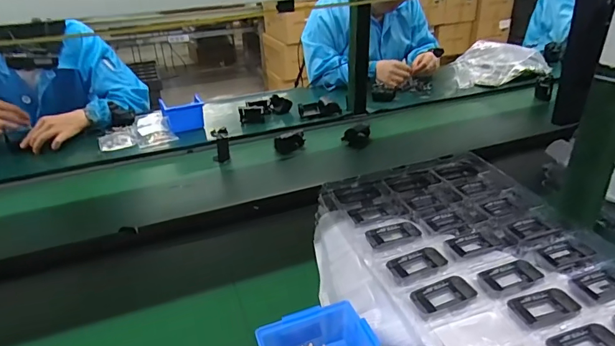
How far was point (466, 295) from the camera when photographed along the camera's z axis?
1.668 feet

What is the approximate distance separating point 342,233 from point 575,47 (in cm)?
67.1

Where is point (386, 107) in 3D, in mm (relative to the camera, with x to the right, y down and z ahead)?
(242, -202, 1341)

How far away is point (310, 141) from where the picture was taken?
1078mm

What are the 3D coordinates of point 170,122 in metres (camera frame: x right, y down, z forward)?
(-0.362, -0.132, 1.151)

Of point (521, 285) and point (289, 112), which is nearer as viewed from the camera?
point (521, 285)

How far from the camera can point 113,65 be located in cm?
126.2

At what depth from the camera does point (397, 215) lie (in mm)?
653

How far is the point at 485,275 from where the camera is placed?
0.532m

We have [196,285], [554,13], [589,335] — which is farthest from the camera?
[554,13]

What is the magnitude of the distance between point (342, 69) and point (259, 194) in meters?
0.591

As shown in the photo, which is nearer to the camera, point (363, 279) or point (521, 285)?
point (521, 285)

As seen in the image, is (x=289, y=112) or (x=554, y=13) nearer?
(x=289, y=112)

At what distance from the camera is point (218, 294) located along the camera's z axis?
813 millimetres

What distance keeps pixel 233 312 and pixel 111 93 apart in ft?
2.557

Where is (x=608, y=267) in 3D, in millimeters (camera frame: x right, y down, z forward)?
(375, 118, 544)

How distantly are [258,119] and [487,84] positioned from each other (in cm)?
73.6

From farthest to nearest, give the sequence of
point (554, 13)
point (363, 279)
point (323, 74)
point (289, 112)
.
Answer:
point (554, 13), point (323, 74), point (289, 112), point (363, 279)

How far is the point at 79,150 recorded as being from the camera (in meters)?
1.097

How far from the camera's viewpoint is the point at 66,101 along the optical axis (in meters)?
1.218

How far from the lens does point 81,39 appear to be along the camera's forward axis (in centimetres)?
119.7

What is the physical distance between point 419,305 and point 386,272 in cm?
6.2

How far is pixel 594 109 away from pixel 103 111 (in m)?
1.105
